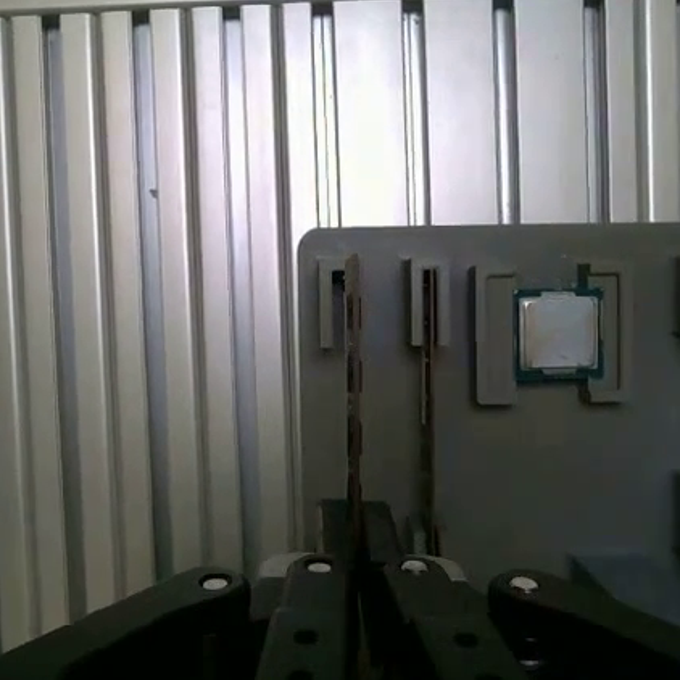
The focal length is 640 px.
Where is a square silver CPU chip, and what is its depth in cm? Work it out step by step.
Position in the image: (558, 319)
Edge pixels: (557, 291), (559, 378)
Span in the image = √((559 − 557)² + (378 − 291)²) = 87 px
True span ≈ 3.6 cm
Depth = focal length × true span ÷ span in the image = 640 × 3.6 ÷ 87 = 26.5 cm
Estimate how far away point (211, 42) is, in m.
0.275
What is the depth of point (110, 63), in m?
0.276
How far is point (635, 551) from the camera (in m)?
0.273
